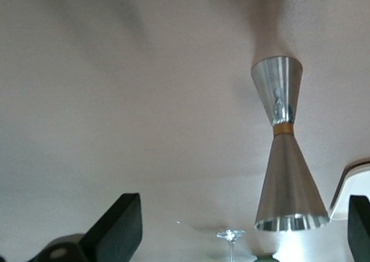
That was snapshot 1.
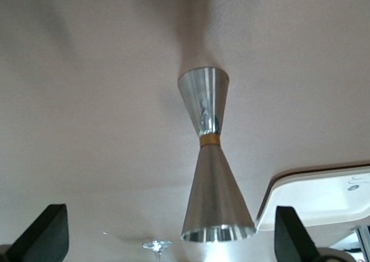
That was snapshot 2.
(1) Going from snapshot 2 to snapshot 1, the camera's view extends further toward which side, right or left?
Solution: left
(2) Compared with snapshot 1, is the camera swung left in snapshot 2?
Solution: no
